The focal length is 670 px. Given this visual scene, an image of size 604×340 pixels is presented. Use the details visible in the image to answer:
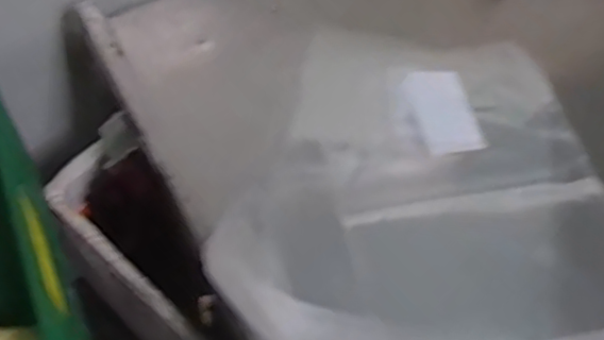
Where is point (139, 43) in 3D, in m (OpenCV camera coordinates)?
(-0.175, -0.137, 0.699)

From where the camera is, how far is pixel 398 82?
709 millimetres

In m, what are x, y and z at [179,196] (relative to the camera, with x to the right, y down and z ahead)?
(-0.108, 0.023, 0.580)

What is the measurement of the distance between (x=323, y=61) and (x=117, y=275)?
0.326 meters

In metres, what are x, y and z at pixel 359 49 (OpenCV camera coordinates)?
(0.063, -0.135, 0.746)

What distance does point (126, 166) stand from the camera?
717mm

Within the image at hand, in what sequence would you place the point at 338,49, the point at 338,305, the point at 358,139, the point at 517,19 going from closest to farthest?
the point at 338,305, the point at 358,139, the point at 338,49, the point at 517,19

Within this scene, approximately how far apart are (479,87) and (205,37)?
29.8cm

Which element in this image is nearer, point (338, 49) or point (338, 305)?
point (338, 305)

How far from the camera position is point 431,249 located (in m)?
0.631

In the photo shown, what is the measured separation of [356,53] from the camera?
739 mm

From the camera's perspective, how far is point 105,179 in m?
0.761

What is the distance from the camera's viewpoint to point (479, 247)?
24.87 inches

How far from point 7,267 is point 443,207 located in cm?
47.8

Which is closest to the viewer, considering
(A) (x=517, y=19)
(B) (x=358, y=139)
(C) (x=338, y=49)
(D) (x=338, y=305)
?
(D) (x=338, y=305)

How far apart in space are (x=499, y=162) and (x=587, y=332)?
16.8cm

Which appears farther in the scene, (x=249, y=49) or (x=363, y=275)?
(x=249, y=49)

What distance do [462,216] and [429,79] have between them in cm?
15.5

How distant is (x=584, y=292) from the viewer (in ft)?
2.016

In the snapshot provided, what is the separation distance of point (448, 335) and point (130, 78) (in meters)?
0.381

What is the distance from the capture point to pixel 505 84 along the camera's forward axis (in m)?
0.721

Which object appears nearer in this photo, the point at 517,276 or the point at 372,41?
the point at 517,276

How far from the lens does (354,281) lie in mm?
609
